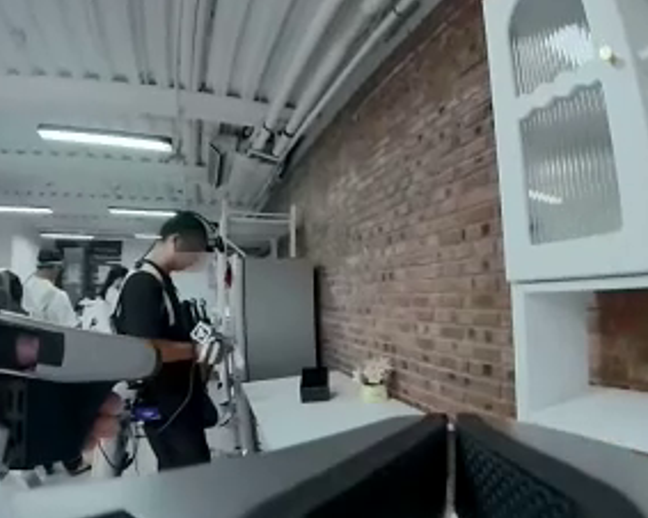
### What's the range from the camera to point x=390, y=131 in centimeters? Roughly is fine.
169 centimeters.

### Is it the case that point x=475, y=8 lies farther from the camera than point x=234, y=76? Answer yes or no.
No.

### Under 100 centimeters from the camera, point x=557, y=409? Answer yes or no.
Yes.

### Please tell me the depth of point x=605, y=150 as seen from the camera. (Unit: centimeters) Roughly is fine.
37 centimeters.

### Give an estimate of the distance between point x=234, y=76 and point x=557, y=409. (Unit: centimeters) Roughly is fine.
311 centimeters.

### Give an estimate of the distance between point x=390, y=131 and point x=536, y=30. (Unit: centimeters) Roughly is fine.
123 centimeters.

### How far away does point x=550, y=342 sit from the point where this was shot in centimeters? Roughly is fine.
56 centimeters.

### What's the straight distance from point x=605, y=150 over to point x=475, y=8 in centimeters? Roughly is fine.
110 centimeters.

